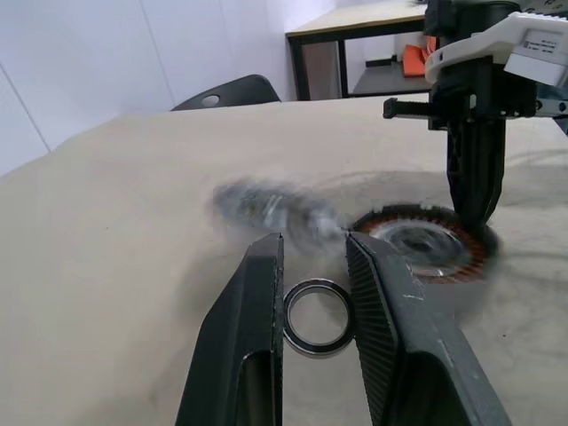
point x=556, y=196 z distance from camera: 10 inches
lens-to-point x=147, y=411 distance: 7 inches
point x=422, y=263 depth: 9 inches
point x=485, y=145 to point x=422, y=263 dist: 3 inches
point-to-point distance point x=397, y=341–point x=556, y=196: 11 inches
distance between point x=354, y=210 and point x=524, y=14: 7 inches
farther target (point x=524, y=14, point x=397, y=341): point x=524, y=14
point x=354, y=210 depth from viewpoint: 11 inches
